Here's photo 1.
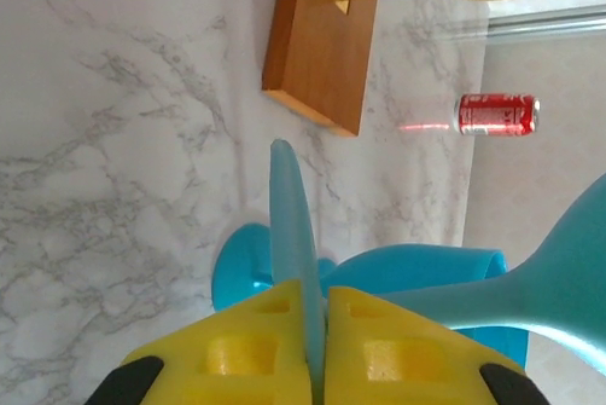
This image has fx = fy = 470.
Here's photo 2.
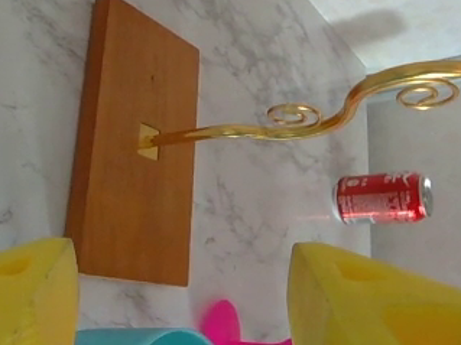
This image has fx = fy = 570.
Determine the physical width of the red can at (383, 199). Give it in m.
0.06
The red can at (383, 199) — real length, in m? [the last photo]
0.12
